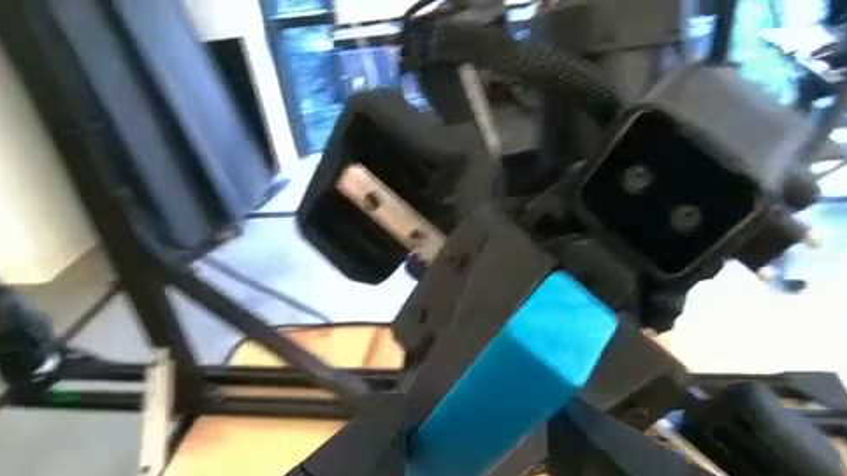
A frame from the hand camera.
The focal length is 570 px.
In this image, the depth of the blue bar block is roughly 90 millimetres.
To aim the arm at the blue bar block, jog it 5 millimetres to the right and 16 millimetres up.
